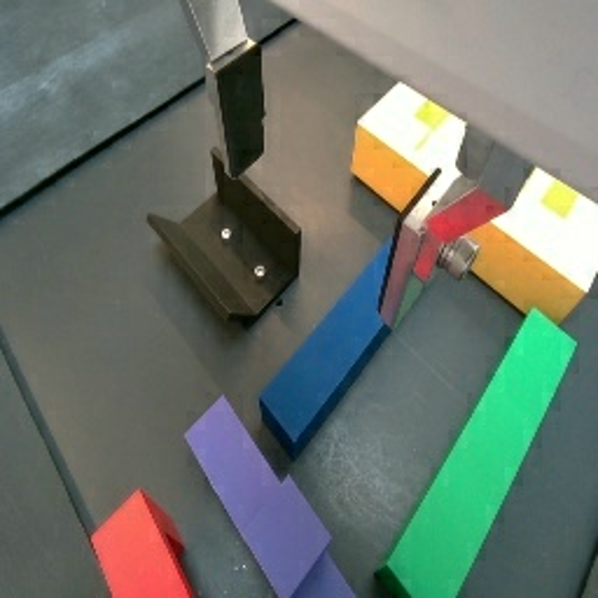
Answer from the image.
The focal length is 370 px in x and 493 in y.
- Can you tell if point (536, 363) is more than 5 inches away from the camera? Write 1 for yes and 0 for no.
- 1
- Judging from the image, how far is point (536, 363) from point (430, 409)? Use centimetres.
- 8.2 centimetres
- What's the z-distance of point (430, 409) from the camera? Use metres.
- Around 0.297 metres.
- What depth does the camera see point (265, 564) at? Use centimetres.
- 16.2 centimetres.
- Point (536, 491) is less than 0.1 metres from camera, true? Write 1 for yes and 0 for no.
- 0
